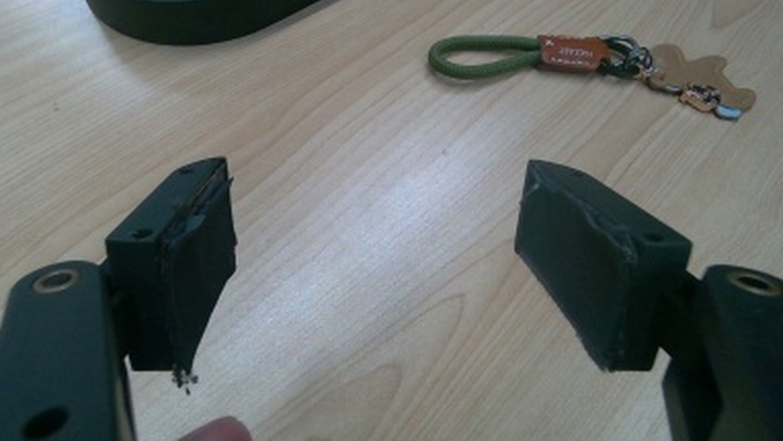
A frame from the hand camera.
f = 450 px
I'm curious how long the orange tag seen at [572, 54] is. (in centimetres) It's about 3.8 cm long.
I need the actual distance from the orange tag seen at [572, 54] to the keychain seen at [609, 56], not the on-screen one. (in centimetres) I get 2.2 cm.
